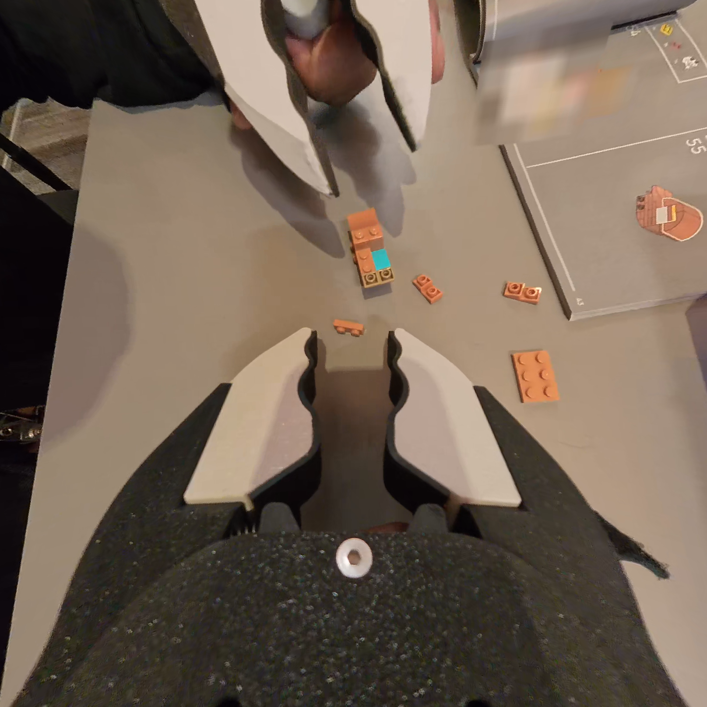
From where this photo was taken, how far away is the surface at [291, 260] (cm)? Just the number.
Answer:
18.2
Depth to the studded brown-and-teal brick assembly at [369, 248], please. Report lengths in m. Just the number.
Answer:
0.158
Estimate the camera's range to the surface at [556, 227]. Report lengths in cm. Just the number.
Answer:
16.0
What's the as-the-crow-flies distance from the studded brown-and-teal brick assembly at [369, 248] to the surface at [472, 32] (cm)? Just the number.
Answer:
20.1
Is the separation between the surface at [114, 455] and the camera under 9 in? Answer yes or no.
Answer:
yes
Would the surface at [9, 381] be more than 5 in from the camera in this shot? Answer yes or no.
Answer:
yes
